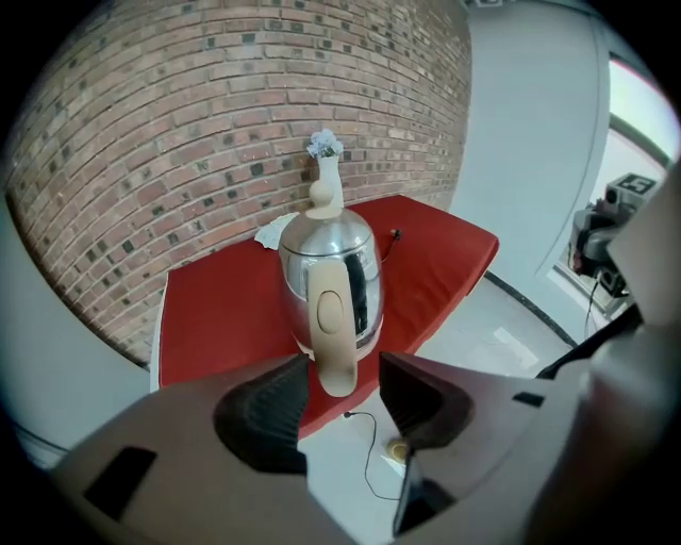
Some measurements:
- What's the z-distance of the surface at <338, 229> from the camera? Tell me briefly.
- Roughly 14.3 cm.
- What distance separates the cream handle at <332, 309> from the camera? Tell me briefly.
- 10.7 cm.
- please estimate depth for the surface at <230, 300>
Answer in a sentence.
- The surface at <230, 300> sits about 34.6 cm away.
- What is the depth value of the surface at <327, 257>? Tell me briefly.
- Depth: 13.8 cm.
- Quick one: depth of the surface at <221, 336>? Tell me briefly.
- Maybe 27.6 cm.
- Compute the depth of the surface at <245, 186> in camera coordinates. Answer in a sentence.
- The depth is 46.6 cm.
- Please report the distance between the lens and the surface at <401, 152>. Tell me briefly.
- Estimated at 74.3 cm.
